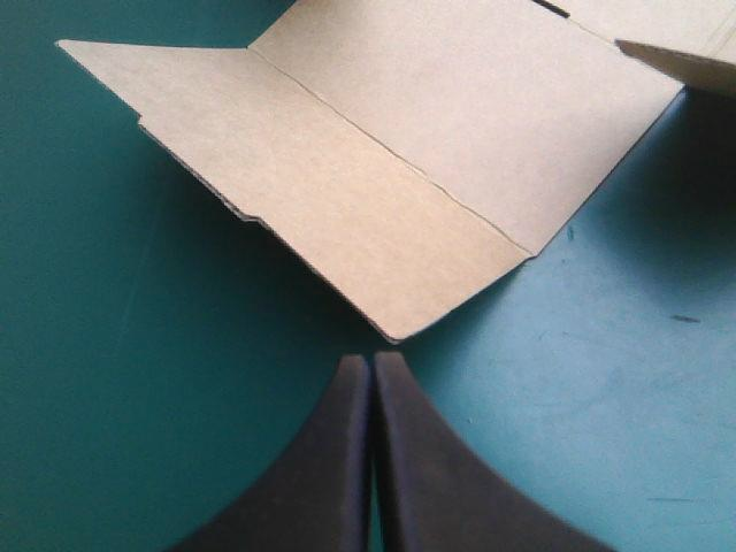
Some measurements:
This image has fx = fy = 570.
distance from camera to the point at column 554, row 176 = 24.9 cm
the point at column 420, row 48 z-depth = 28.6 cm
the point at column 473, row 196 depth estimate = 25.2 cm
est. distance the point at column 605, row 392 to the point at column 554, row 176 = 9.2 cm
